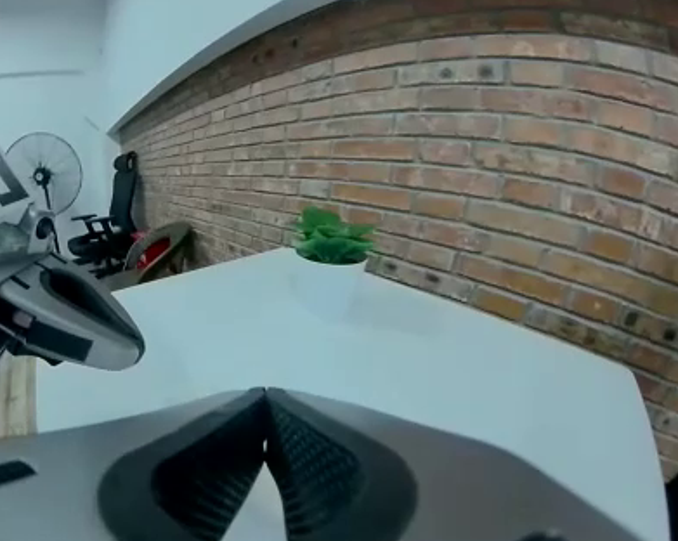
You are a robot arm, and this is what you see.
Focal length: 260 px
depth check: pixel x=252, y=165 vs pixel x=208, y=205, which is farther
Pixel x=208, y=205 lies farther out.

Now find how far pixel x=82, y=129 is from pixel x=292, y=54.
roughly 2.764 m

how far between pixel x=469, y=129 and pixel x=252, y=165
Roughly 0.732 m.

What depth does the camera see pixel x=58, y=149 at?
Close to 1.359 m.

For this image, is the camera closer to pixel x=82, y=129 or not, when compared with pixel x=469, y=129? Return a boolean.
False

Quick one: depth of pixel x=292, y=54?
It's 0.686 m away.

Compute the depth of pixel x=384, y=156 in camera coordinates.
I'd estimate 0.643 m.

